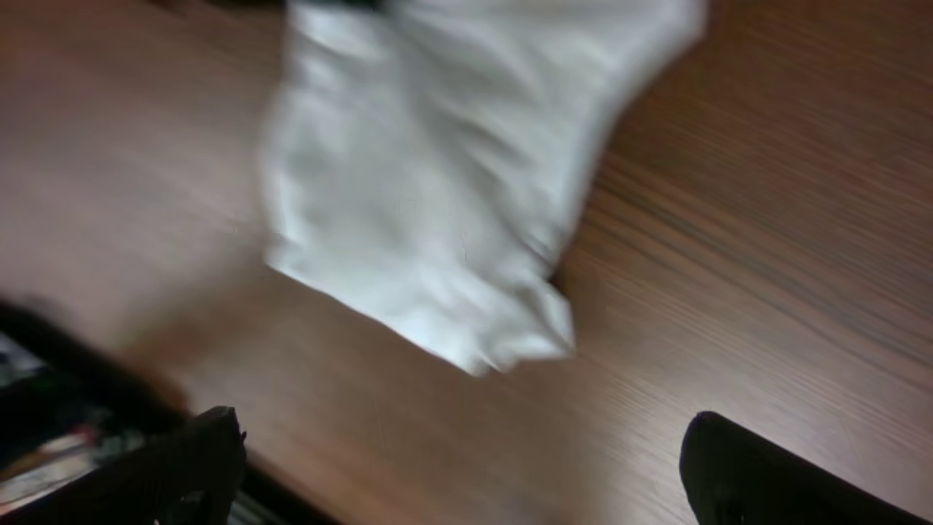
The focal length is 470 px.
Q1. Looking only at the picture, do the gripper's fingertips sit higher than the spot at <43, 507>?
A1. yes

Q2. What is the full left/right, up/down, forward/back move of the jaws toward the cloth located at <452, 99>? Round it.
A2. left: 1 centimeter, then up: 5 centimeters, then forward: 19 centimeters

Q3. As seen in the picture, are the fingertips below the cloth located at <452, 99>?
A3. yes

